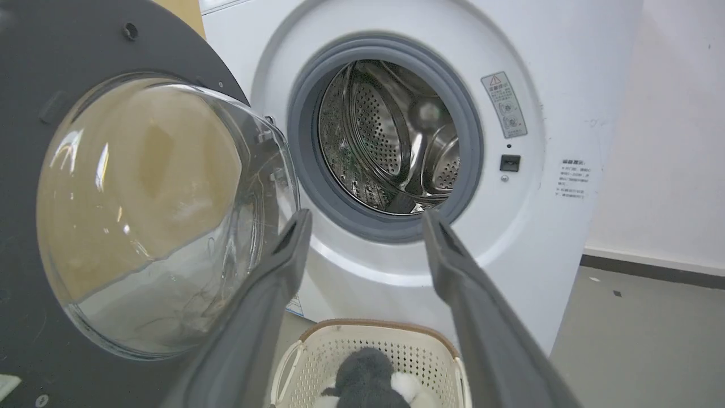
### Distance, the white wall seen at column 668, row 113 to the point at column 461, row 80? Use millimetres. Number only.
648

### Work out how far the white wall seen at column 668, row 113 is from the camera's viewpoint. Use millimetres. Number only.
609

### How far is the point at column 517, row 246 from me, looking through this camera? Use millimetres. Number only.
382

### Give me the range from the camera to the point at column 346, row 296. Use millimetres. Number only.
606

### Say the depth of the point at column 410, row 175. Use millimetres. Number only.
850

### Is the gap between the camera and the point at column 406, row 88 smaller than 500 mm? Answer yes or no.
no

